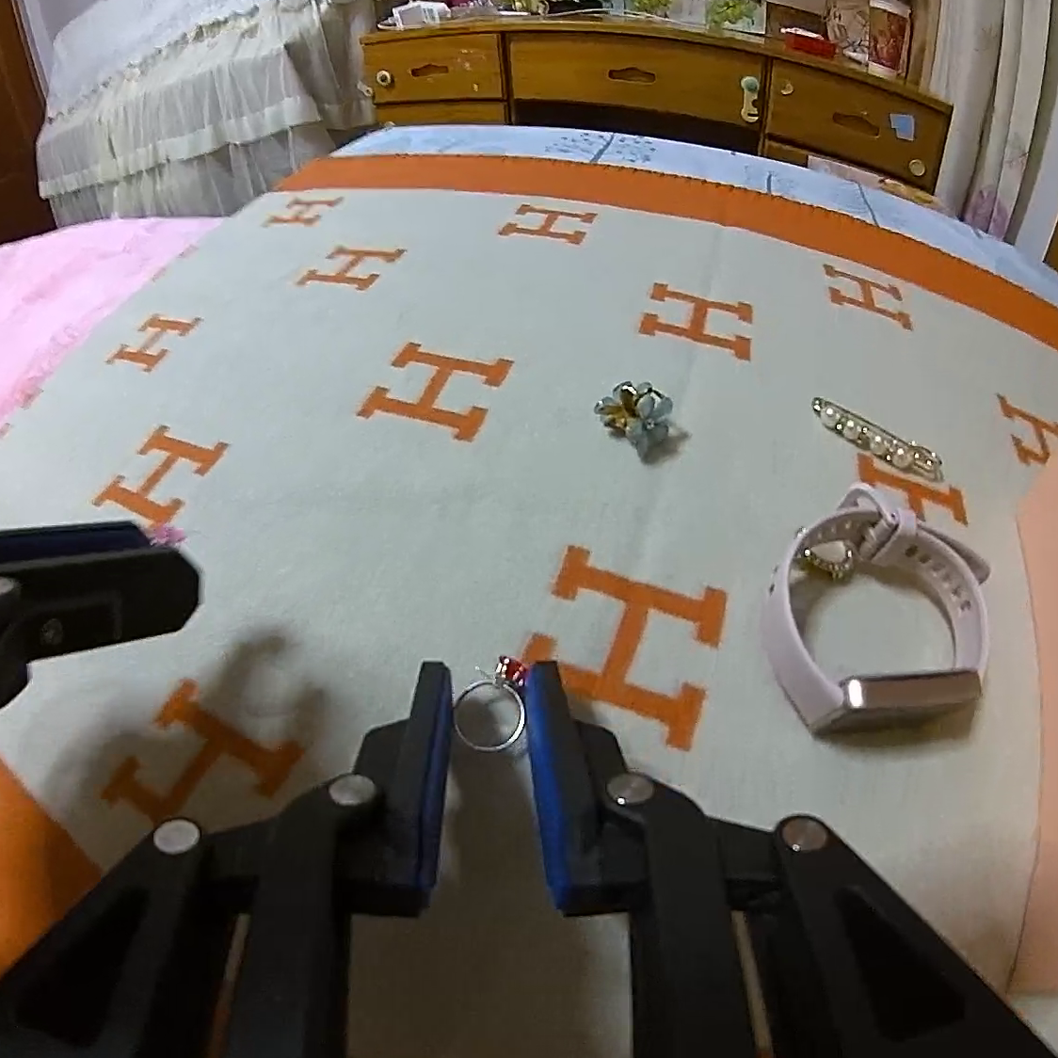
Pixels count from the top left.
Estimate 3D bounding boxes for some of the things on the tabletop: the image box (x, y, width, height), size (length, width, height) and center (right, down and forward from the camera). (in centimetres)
- pink smartwatch: [761, 484, 228, 249], [6.7, 6.4, 2.4], [9.1, 2.6, 12.4] cm

